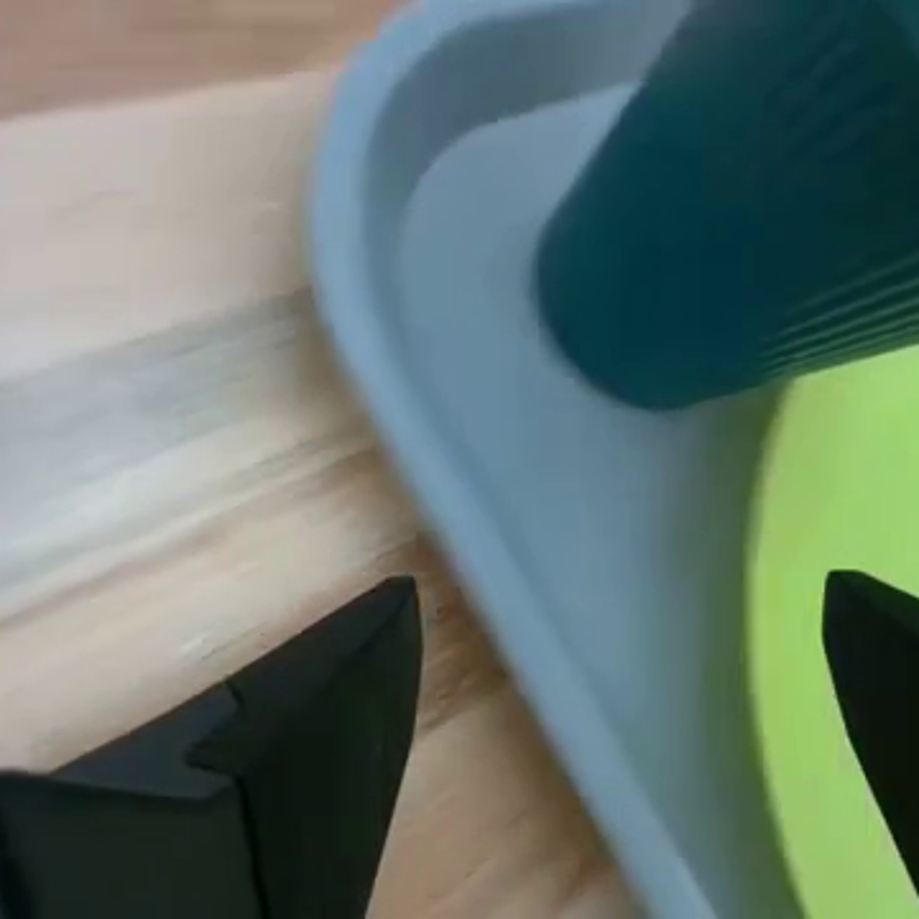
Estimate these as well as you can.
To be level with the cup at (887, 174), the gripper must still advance 0.6 in.
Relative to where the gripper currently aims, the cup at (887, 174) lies 1.3 in right and 2.1 in up.
